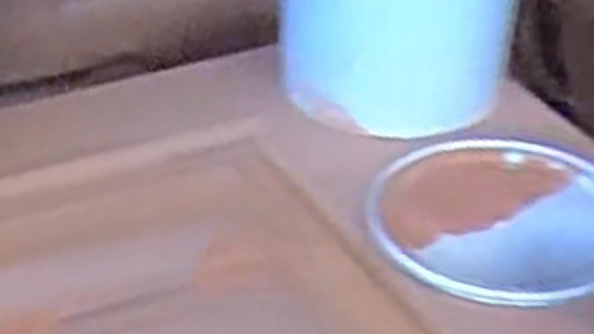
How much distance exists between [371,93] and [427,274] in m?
0.196

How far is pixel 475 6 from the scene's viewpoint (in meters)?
0.912

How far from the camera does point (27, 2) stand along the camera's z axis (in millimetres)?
1217

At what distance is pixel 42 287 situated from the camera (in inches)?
29.37

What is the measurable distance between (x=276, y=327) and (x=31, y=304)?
151 mm

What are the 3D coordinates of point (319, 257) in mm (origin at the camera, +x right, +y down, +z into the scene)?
(15, 61, 825)

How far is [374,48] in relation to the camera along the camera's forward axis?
92.0 centimetres

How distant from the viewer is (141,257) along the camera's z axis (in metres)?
0.798

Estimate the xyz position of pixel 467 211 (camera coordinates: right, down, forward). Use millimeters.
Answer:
(121, 32, 882)

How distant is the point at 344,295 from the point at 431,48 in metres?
0.230

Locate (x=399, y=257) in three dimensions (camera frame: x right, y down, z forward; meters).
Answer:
(0.067, 0.059, 0.808)

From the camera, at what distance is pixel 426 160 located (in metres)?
0.901

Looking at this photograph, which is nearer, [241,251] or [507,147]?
[241,251]

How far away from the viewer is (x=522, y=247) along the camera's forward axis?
0.818 meters

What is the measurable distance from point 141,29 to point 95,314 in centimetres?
78.7

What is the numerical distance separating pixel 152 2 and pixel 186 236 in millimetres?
644

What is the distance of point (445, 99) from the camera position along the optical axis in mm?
954

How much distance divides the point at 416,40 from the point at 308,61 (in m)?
0.082

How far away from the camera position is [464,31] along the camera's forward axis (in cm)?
92.3
